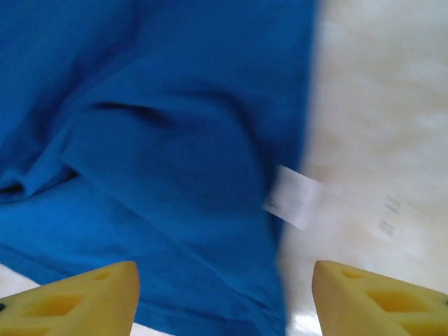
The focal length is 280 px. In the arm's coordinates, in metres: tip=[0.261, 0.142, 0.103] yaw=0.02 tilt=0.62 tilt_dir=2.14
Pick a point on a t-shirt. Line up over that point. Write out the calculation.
T-shirt: pixel (154, 154)
Spot straight below the gripper: (273, 235)
Gap right in the image: about -0.080 m
Gap up in the image: about 0.054 m
Image right, in the arm's axes = (cos(yaw), sin(yaw)) = (cos(0.02), sin(0.02)) = (1.000, 0.020)
Image up, in the arm's axes = (-sin(yaw), cos(yaw)) = (-0.020, 1.000)
Move = gap right * image right + gap up * image up = -0.080 * (1.000, 0.020) + 0.054 * (-0.020, 1.000) = (-0.081, 0.052) m
Goal = tip + move = (0.261, 0.142) + (-0.081, 0.052) = (0.180, 0.194) m
Length of the move = sqrt((-0.081)^2 + 0.052^2) = 0.096 m
Lined up before the move (within 0.02 m)? 0.096 >= 0.02, so no
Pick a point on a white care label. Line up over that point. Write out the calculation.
White care label: pixel (294, 197)
Spot straight below the gripper: (273, 235)
Gap right in the image: about 0.013 m
Gap up in the image: about 0.024 m
Image right, in the arm's axes = (cos(yaw), sin(yaw)) = (cos(0.02), sin(0.02)) = (1.000, 0.020)
Image up, in the arm's axes = (-sin(yaw), cos(yaw)) = (-0.020, 1.000)
Move = gap right * image right + gap up * image up = 0.013 * (1.000, 0.020) + 0.024 * (-0.020, 1.000) = (0.013, 0.024) m
Goal = tip + move = (0.261, 0.142) + (0.013, 0.024) = (0.274, 0.166) m
Length of the move = sqrt(0.013^2 + 0.024^2) = 0.027 m
Lined up before the move (within 0.02 m)? 0.027 >= 0.02, so no
